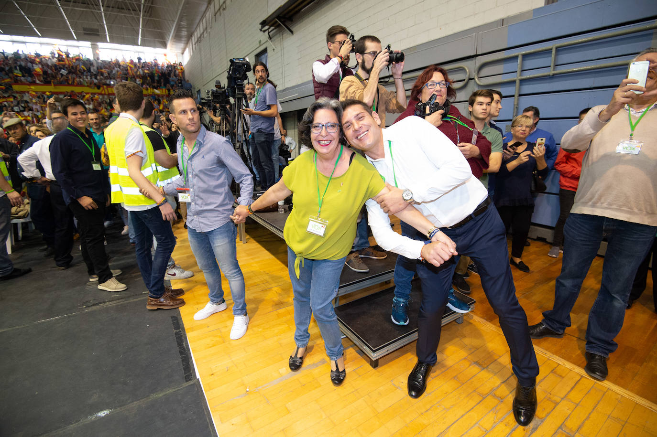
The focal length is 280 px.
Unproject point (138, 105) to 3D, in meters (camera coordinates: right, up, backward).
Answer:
(-1.51, 0.90, -2.25)

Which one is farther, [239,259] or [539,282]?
[239,259]

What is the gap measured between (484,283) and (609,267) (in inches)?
36.4

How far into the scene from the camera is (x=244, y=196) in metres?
1.93

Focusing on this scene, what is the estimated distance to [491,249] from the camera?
4.60ft

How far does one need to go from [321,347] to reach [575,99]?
402cm

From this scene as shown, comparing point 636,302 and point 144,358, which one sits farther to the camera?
point 636,302

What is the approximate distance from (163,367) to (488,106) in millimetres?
3265

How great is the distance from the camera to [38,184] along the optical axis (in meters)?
3.81

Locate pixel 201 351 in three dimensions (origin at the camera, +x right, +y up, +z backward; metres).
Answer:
(-0.93, -0.97, -2.07)

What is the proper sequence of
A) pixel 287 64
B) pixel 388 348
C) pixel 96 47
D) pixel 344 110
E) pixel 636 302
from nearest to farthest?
pixel 344 110, pixel 388 348, pixel 636 302, pixel 287 64, pixel 96 47

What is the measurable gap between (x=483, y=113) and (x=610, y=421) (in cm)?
221

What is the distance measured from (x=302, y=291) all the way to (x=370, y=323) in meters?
0.67

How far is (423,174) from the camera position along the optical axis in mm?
1365

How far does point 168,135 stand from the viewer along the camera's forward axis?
4668 millimetres

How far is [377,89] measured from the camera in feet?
6.91

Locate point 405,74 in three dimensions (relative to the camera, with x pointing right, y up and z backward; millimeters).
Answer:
(1366, 2570, -5043)

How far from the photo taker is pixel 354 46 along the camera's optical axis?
84.7 inches

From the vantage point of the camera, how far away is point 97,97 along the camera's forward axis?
1633cm

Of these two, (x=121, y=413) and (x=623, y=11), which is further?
(x=623, y=11)

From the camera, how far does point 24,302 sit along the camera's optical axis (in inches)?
111

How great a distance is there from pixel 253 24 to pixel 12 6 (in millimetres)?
15107

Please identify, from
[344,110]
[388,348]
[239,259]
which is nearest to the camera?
[344,110]
